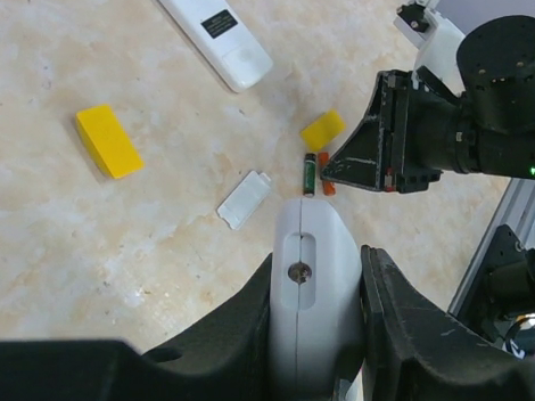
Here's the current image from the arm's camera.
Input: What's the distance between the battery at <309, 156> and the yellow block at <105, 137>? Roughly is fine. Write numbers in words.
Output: nineteen centimetres
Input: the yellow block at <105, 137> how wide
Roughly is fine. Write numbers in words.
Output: three centimetres
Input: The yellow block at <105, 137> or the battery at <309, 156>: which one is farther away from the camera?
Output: the battery
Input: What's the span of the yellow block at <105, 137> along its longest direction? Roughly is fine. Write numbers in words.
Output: five centimetres
